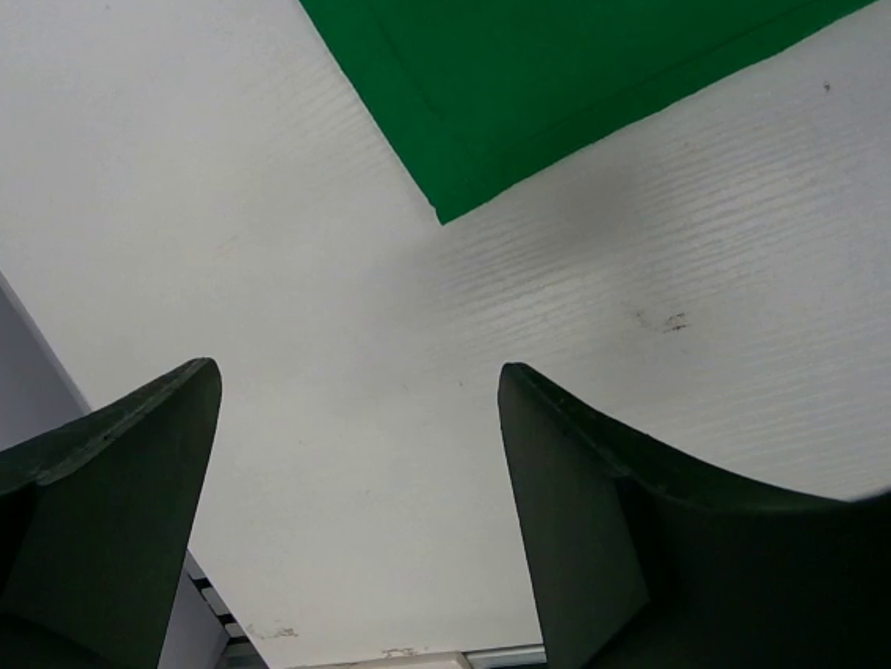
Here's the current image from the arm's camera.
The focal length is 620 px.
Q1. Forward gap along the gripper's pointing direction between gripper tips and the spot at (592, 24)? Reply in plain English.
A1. The spot at (592, 24) is 10.3 cm ahead.

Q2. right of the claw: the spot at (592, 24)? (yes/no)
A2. Yes.

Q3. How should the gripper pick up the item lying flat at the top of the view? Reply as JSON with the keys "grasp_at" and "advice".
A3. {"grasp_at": "the corner pointing toward the gripper", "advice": "Pinch it close to the surface and lift gently, without pressing hard on the table."}

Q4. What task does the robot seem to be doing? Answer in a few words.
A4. Probably picking up or folding cloth.

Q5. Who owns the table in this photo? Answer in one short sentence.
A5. I can't tell who owns it from the photo.

